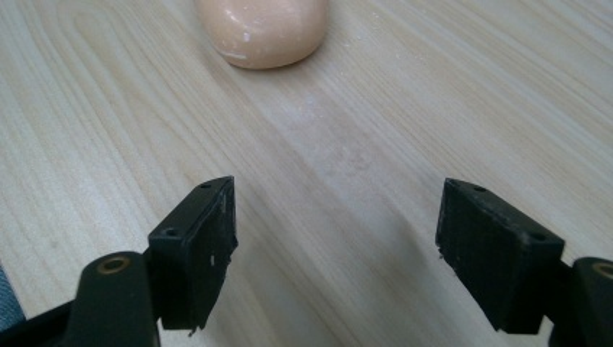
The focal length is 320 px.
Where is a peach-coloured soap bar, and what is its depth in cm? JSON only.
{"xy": [265, 32], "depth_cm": 12.2}
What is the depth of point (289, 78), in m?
0.14
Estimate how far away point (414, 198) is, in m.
0.12
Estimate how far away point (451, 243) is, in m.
0.09
